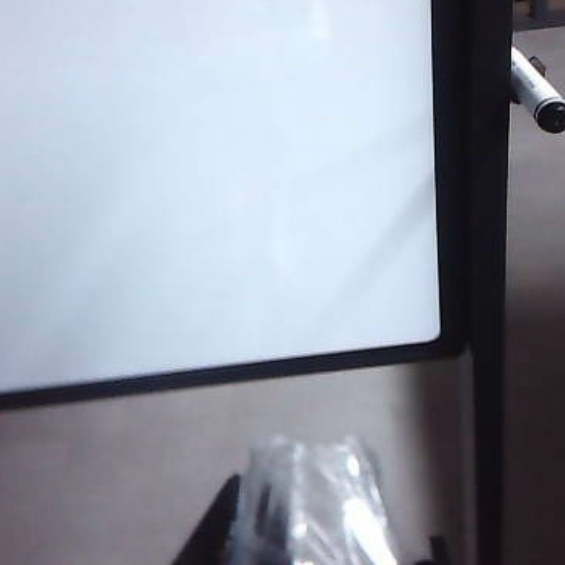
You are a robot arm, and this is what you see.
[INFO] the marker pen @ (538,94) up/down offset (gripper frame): 0.050 metres down
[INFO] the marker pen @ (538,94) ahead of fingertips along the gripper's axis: 0.269 metres
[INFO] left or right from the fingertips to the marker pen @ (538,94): right
